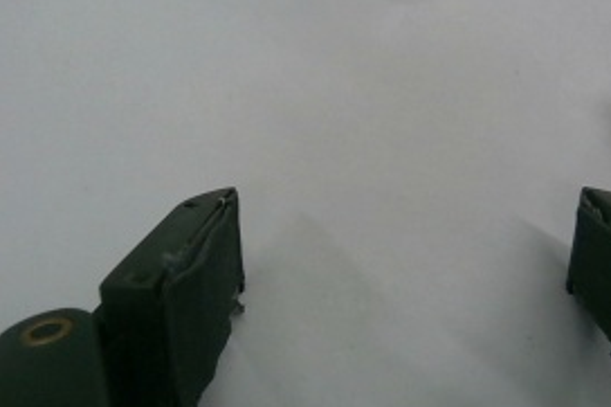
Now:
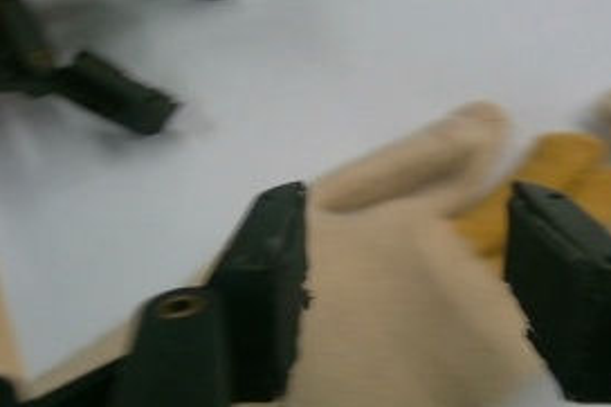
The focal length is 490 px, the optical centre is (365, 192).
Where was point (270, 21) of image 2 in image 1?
out of view
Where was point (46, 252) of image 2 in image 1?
out of view
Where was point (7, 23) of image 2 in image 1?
moved
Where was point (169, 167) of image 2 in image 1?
out of view
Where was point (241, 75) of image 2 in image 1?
out of view
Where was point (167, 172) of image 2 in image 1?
out of view
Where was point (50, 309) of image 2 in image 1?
out of view
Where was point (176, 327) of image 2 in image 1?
on the gripper
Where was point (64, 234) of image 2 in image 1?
out of view
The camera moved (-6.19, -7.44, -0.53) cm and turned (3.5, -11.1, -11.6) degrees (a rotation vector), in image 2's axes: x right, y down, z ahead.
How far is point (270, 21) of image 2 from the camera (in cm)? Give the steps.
In image 1: out of view, so can't triangulate
Depth by eye ≈ 24.1 cm
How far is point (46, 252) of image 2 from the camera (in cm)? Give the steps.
In image 1: out of view, so can't triangulate
Depth by eye ≈ 17.5 cm
